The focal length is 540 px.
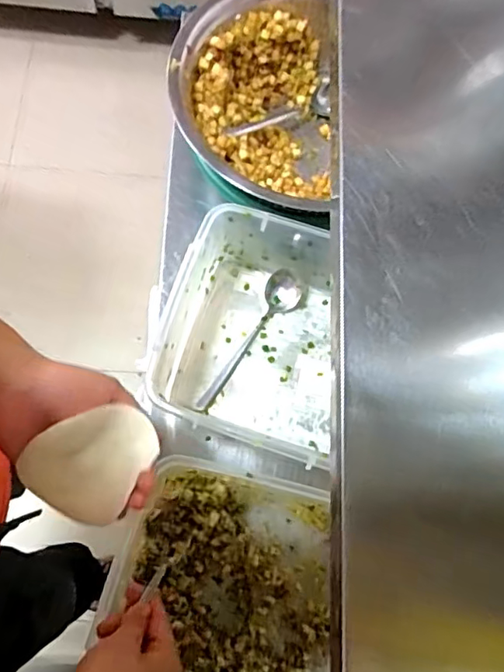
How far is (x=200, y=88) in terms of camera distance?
615 millimetres

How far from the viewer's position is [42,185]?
1.551 metres

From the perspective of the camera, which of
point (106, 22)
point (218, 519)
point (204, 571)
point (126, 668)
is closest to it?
point (126, 668)

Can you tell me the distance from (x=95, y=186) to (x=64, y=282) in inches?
11.68

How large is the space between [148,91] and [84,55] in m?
0.222

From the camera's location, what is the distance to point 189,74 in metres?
0.605

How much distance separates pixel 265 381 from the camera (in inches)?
25.10

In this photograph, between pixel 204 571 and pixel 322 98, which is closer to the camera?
pixel 204 571

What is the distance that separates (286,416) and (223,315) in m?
0.145

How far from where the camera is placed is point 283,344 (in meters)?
0.651

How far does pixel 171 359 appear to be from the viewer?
62.6cm

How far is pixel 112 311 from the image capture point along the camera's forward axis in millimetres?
1479

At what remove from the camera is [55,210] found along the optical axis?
1546mm

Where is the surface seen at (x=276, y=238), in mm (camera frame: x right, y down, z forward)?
(27, -110, 614)

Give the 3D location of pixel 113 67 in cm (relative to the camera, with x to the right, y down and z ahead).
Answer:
(-43.7, -85.0, 171.3)

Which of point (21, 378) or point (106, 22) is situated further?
point (106, 22)

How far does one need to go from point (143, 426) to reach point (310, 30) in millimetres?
539

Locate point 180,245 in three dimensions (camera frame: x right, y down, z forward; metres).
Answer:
(-0.090, -0.114, 0.680)

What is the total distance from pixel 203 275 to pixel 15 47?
4.963 ft

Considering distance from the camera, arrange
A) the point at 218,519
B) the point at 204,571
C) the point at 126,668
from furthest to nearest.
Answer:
the point at 204,571 > the point at 218,519 > the point at 126,668

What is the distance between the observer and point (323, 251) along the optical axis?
2.008 ft

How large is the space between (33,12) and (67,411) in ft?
5.399
